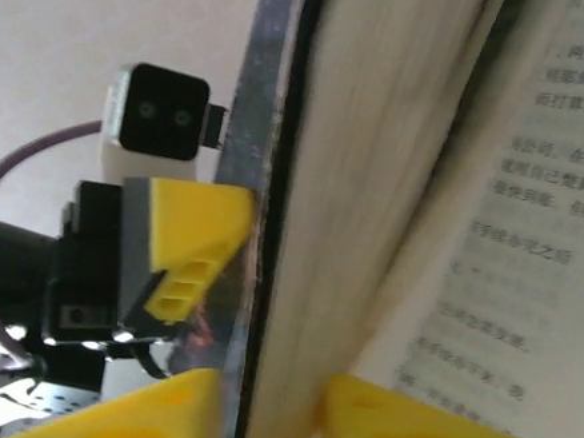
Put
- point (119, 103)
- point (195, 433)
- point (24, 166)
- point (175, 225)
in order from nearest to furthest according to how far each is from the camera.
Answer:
point (195, 433) → point (175, 225) → point (119, 103) → point (24, 166)

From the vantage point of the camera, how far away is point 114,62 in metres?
0.68

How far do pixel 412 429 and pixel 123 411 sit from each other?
1.57 inches

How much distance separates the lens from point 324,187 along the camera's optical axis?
0.283 ft

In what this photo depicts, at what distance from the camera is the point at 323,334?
8.8cm

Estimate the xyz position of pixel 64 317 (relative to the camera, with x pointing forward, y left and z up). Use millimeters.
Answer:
(211, 93, -40)

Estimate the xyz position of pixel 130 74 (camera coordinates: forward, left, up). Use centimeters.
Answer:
(23.3, 7.4, 6.6)

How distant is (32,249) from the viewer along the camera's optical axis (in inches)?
10.55

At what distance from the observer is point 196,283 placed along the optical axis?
181 mm

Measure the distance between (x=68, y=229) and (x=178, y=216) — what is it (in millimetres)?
78

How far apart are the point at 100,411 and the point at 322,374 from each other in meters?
0.03

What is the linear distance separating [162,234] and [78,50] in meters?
0.59

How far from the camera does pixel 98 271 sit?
0.719 feet

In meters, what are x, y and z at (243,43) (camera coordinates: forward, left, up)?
(0.729, 0.069, 0.248)

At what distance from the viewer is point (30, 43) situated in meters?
0.64

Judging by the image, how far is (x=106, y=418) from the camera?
7.2 centimetres

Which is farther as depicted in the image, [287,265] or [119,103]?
[119,103]

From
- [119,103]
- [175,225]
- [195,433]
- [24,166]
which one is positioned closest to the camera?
[195,433]

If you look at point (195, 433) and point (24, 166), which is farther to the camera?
point (24, 166)

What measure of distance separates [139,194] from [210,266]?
0.128 feet

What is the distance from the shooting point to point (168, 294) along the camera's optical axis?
0.18m

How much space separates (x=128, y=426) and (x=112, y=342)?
6.44 inches

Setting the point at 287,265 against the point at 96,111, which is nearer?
the point at 287,265
